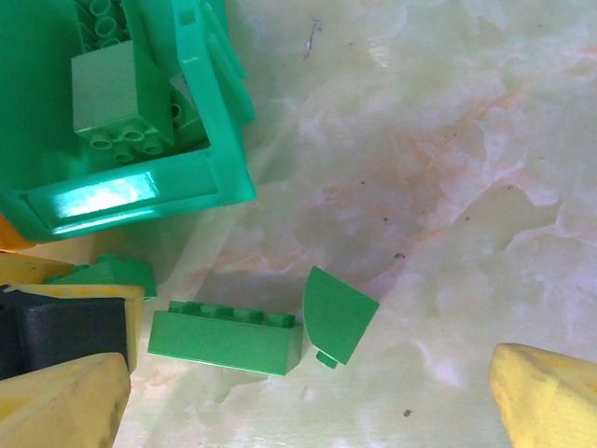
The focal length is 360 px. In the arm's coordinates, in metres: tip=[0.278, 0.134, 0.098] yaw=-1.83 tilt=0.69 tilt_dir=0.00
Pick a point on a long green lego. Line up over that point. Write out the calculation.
Long green lego: at (224, 341)
Going straight down, the gripper lands at: (336, 345)
Offset right in the picture ≈ -0.049 m
Offset up in the picture ≈ 0.002 m
Picture right, in the arm's axes = (cos(yaw), sin(yaw)) = (cos(-1.83), sin(-1.83)) = (-0.256, -0.967)
Picture up, in the arm's axes = (-sin(yaw), cos(yaw)) = (0.967, -0.256)
Move = offset right × picture right + offset up × picture up = -0.049 × (-0.256, -0.967) + 0.002 × (0.967, -0.256) = (0.014, 0.047) m
New position = tip + move = (0.278, 0.134) + (0.014, 0.047) = (0.292, 0.181) m
Length of the move = √(0.014² + 0.047²) = 0.049 m
Already lined up (within 0.02 m)? 0.049 ≥ 0.02, so no
